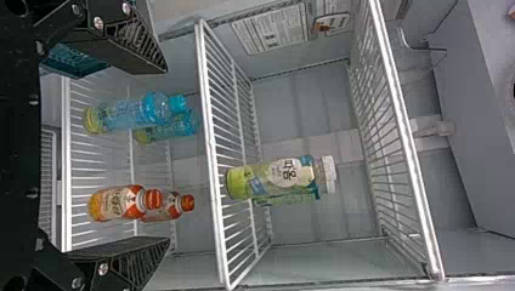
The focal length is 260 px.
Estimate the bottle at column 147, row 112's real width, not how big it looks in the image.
Approximately 0.051 m.

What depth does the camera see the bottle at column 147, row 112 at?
Approximately 0.485 m.

